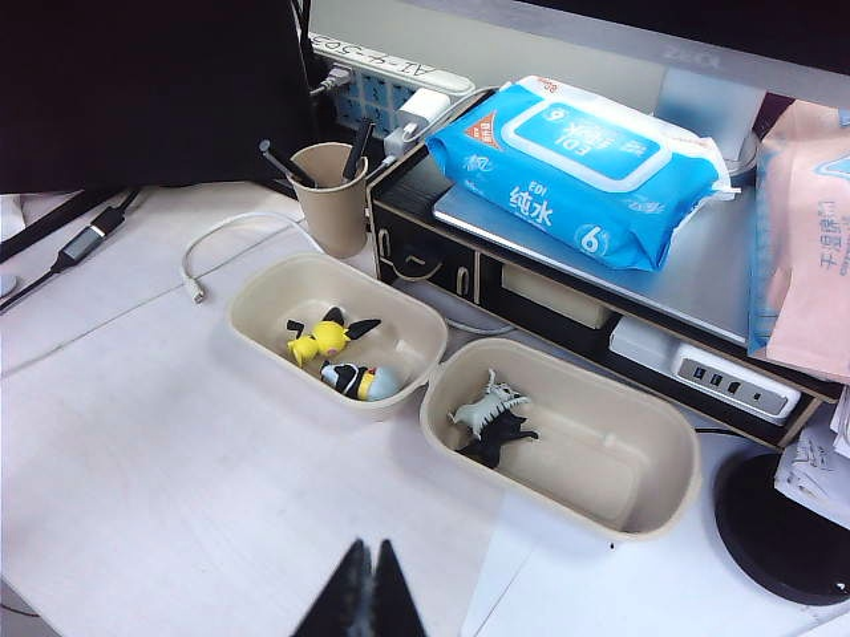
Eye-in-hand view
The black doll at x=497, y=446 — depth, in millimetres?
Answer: I'd say 453 mm.
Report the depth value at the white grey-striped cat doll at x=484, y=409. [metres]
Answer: Depth: 0.462 m.
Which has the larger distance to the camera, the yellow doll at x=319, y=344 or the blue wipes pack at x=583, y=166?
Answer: I think the yellow doll.
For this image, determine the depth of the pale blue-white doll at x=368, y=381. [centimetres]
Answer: About 46.4 cm from the camera.
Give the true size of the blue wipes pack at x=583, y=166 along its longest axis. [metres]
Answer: close to 0.191 m
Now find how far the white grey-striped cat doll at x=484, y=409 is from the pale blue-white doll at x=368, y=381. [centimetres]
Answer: About 9.1 cm.
